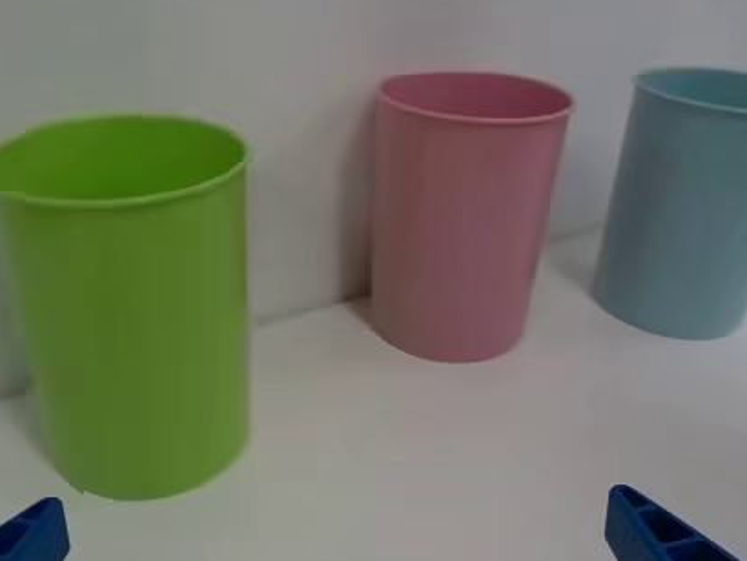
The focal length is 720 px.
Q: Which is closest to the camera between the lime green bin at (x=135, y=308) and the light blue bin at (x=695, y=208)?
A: the lime green bin
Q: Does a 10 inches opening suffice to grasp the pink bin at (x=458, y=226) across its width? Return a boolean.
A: true
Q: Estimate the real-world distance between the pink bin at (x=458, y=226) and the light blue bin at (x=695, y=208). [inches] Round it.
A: around 9 inches
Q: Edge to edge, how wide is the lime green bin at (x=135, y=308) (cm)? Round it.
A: around 14 centimeters
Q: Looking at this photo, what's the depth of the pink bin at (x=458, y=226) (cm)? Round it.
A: around 57 centimeters
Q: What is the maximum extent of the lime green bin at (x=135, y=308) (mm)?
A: around 264 millimeters
